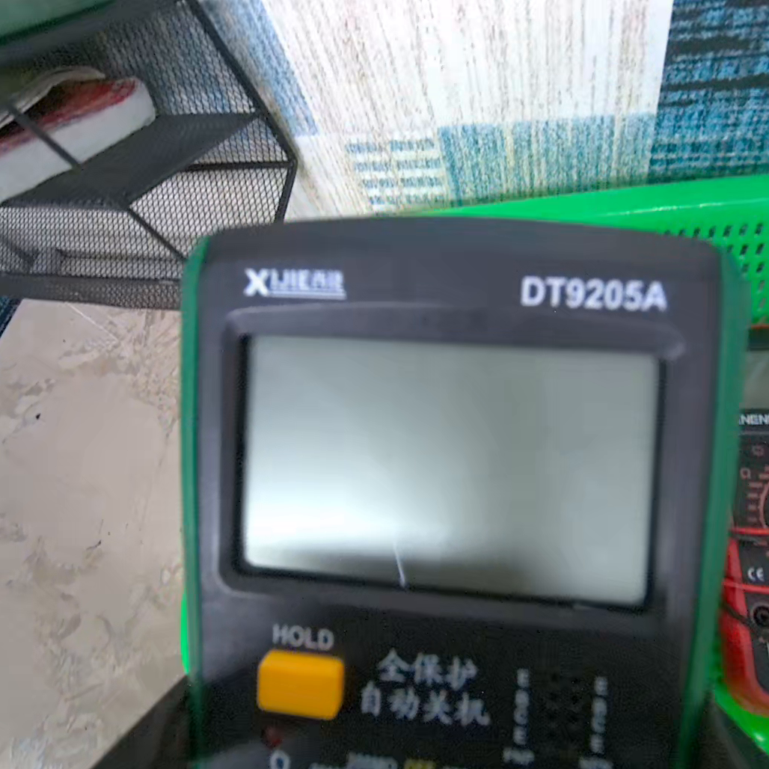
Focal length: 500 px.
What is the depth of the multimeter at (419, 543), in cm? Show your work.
Physical size ~ 7.0 cm
Endpoints: (185, 543), (725, 543)
Apparent size = 725 - 185 = 540 px
Depth = focal length * physical size / apparent size = 500 * 7.0 / 540 = 6.5 cm
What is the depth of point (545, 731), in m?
0.065
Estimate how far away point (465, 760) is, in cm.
6.6
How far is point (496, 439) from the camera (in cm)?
6.4
